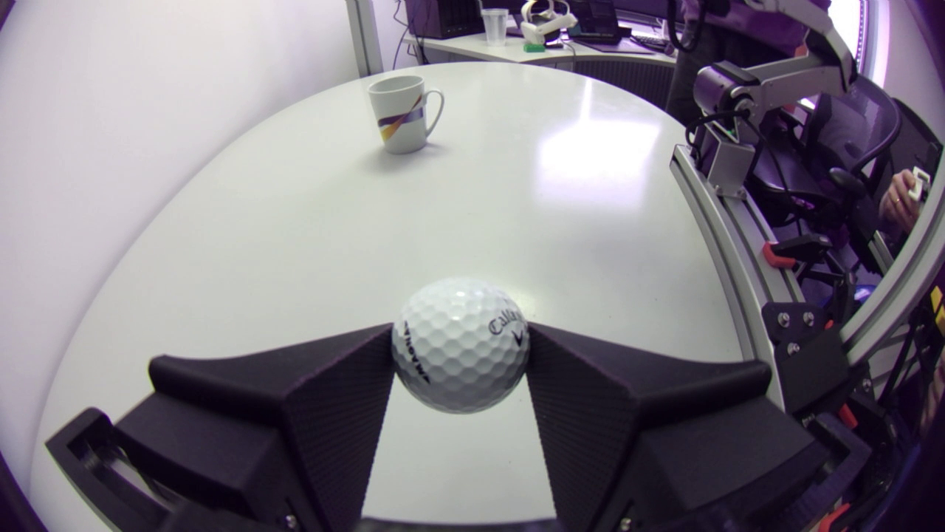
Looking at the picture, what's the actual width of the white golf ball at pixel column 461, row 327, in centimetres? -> approx. 4.9 centimetres
